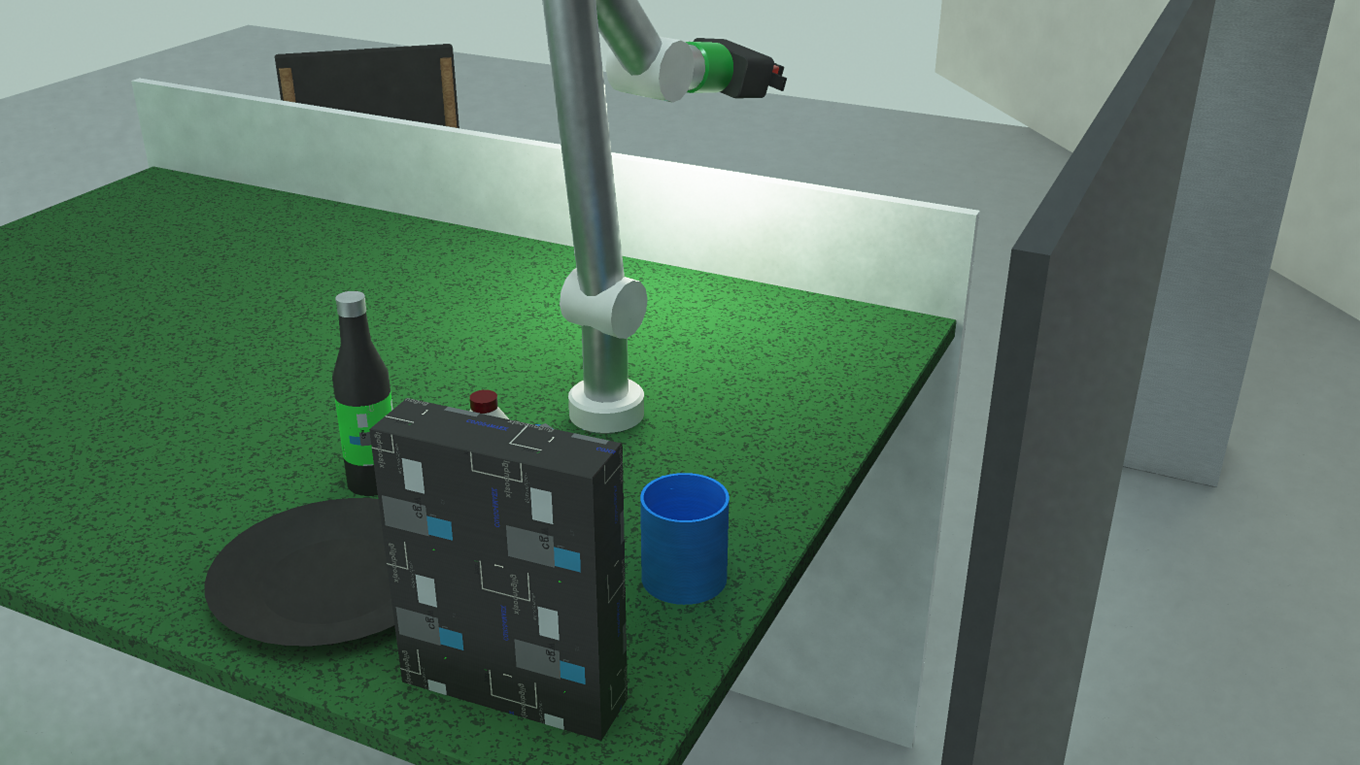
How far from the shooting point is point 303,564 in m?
1.316

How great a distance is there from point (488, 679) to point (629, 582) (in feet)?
0.720

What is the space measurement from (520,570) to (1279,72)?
2121 millimetres

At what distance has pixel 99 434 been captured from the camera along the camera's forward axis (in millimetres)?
1550

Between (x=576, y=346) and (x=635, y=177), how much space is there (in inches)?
13.53

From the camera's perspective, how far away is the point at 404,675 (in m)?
1.160

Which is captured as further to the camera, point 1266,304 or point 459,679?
point 1266,304

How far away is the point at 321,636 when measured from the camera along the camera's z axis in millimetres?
1200

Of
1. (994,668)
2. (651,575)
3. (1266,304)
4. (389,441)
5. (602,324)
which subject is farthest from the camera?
(1266,304)

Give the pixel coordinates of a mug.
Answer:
(684, 546)

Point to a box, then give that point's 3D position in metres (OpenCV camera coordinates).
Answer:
[505,562], at (-0.143, 0.147, 1.049)

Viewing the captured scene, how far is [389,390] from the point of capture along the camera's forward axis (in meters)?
1.402

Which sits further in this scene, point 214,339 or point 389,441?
point 214,339

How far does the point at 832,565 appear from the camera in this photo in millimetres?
2131

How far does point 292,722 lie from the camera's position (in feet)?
7.483

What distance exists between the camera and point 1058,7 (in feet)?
16.615

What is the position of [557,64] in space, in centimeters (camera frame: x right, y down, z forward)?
(-12.8, -33.1, 133.4)

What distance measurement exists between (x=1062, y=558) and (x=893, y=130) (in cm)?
438.4

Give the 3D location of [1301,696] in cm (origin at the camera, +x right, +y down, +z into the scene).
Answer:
(113.8, 57.6, 235.0)
